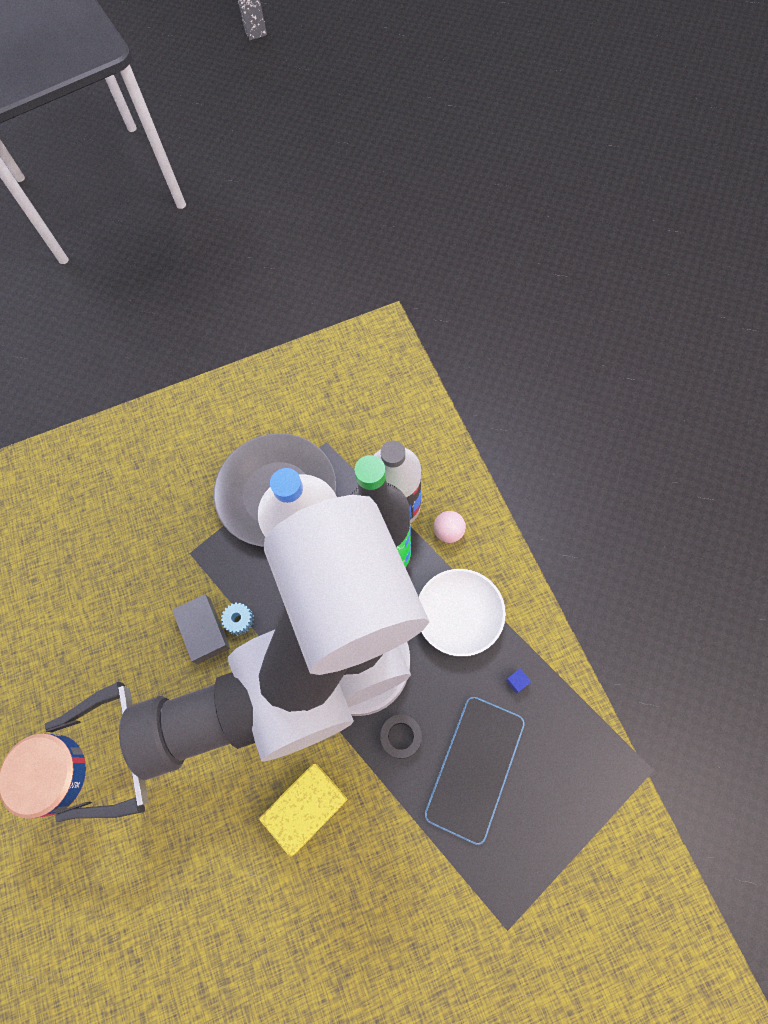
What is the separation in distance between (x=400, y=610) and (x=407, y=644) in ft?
1.218

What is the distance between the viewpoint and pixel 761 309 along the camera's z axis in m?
1.821

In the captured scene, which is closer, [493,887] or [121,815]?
[121,815]

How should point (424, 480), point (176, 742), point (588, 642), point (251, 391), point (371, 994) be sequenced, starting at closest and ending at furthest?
point (176, 742), point (371, 994), point (424, 480), point (251, 391), point (588, 642)

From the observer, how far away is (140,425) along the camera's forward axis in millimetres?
1050

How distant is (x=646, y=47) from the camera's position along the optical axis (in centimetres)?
220.3

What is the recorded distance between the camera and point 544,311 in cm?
185.0

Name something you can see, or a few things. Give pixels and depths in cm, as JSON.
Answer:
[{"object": "phone", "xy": [474, 770], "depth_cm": 84.0}]

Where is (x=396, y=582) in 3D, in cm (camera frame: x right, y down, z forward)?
(1.0, 5.5, 53.3)

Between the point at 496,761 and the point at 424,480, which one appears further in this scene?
the point at 424,480

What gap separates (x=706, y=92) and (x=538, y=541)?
1593 millimetres

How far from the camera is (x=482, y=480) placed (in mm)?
990

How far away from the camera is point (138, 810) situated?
714 mm

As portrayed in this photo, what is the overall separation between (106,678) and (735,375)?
64.10 inches

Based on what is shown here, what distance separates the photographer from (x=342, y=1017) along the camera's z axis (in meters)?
0.761

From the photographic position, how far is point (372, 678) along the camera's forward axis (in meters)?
0.737

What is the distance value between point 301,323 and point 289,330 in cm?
3.9

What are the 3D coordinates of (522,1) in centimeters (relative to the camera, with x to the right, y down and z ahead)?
(46.9, -172.8, 231.1)
